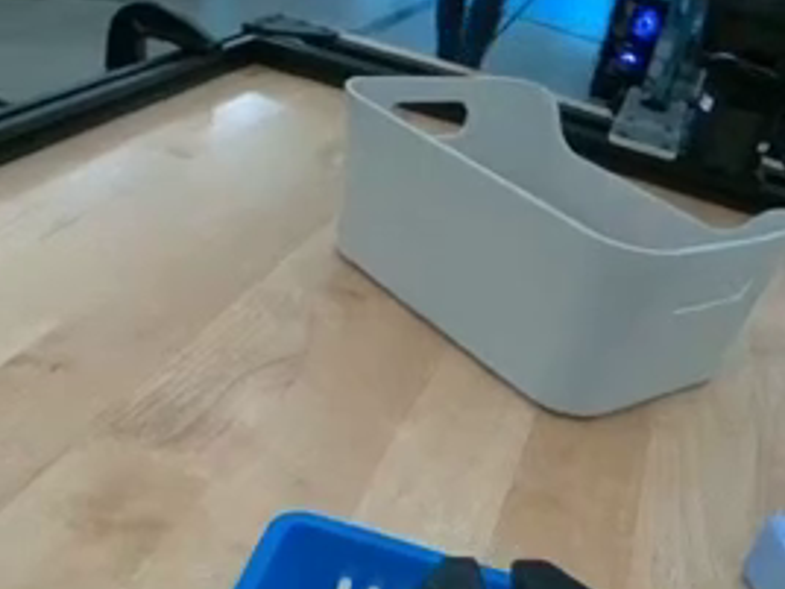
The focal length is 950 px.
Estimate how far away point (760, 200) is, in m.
0.706
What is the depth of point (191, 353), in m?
0.391
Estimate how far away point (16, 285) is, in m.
0.404
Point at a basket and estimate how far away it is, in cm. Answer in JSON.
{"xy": [569, 279], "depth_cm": 37.4}
